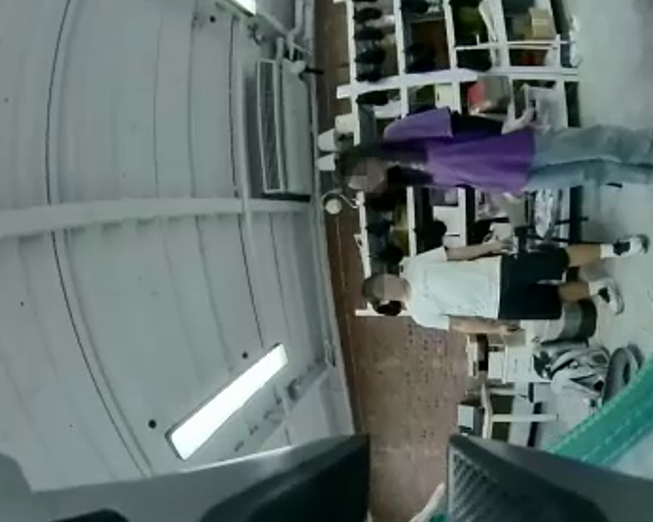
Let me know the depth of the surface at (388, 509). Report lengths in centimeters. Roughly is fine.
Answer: 384 centimeters
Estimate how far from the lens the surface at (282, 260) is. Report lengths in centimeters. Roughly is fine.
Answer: 320 centimeters
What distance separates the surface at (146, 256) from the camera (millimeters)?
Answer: 1845 millimeters
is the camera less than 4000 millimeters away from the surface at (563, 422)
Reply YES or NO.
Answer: YES
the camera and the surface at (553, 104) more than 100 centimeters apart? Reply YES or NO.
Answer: YES
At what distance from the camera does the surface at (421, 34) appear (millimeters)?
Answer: 2410 millimeters
